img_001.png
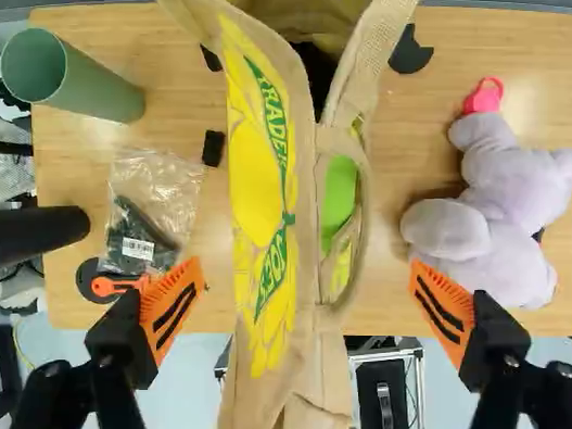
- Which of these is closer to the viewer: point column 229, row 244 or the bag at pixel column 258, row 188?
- The bag at pixel column 258, row 188.
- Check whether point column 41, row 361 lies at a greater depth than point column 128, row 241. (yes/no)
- Yes.
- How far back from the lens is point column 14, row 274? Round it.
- 27 inches.
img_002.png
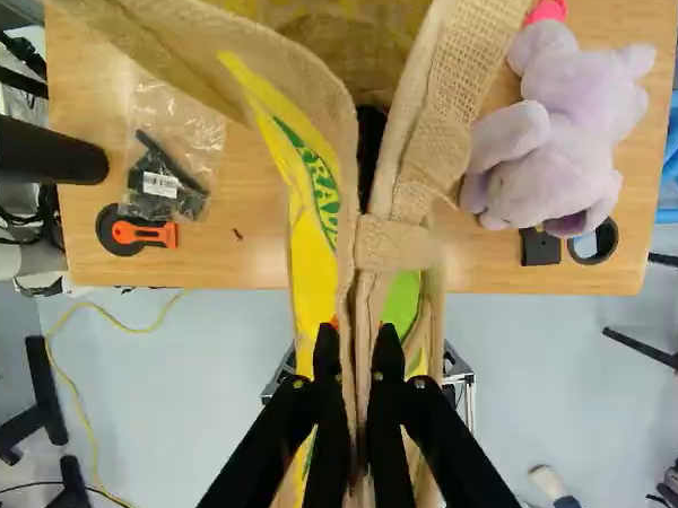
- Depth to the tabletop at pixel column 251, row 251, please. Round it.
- 19 inches.
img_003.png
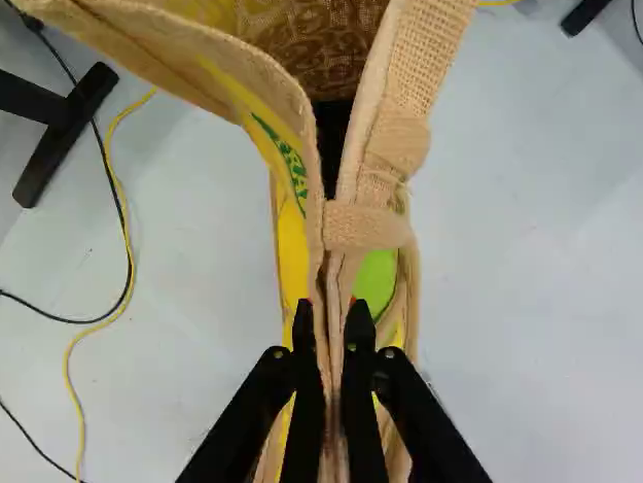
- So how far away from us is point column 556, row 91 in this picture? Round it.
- 30 inches.
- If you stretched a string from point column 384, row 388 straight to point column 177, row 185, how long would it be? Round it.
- 38 inches.
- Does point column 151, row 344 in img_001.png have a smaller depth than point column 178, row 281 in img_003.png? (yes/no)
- Yes.
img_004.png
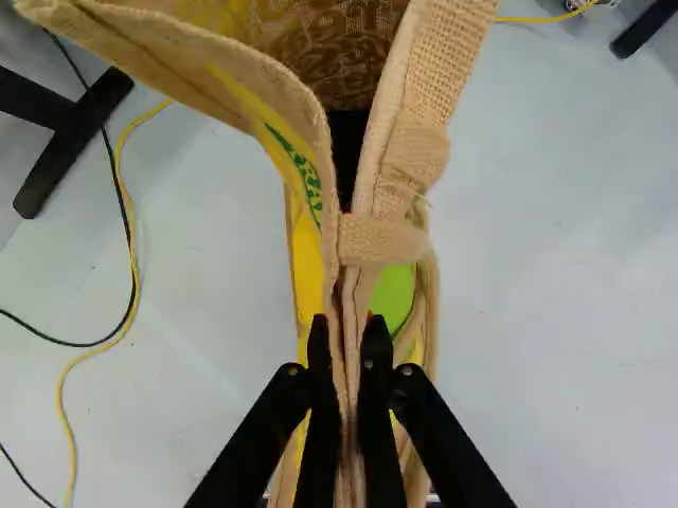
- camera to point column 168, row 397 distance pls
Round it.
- 34 inches.
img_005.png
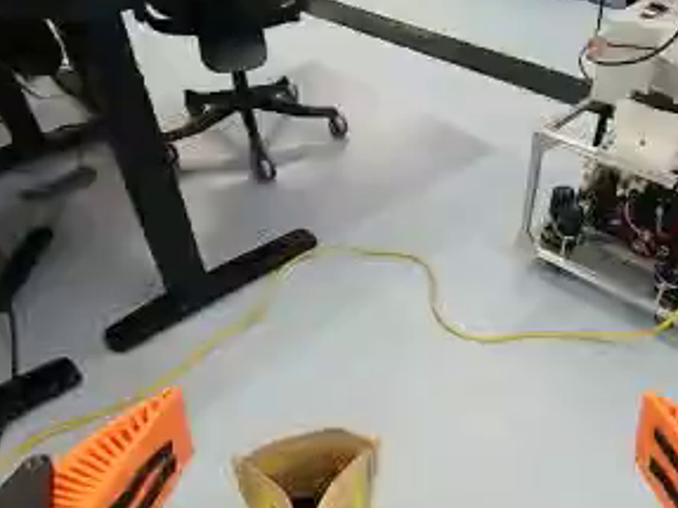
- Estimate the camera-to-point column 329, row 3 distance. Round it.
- 136 inches.
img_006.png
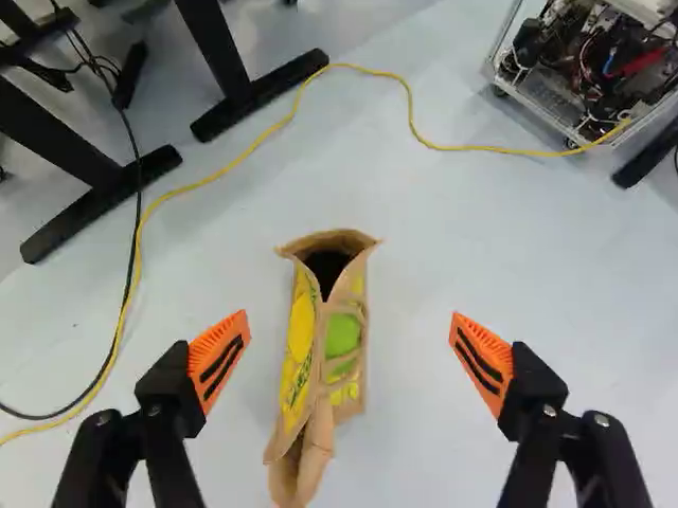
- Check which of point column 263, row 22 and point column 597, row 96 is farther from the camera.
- Point column 263, row 22.
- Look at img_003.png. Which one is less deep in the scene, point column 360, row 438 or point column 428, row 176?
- Point column 360, row 438.
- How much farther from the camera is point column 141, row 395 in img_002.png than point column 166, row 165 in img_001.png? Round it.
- 33 inches.
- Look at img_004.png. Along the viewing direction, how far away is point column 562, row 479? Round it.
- 33 inches.
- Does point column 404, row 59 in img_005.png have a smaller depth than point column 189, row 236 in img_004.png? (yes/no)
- No.
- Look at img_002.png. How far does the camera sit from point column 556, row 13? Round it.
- 16 inches.
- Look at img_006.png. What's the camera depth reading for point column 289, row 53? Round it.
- 40 inches.
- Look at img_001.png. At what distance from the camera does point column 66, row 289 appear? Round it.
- 21 inches.
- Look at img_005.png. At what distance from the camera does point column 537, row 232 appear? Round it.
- 58 inches.
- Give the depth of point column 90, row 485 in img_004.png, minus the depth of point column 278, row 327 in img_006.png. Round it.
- 6 inches.
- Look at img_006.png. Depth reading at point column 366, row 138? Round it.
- 35 inches.
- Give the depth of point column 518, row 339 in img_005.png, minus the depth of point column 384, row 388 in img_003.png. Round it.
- 46 inches.
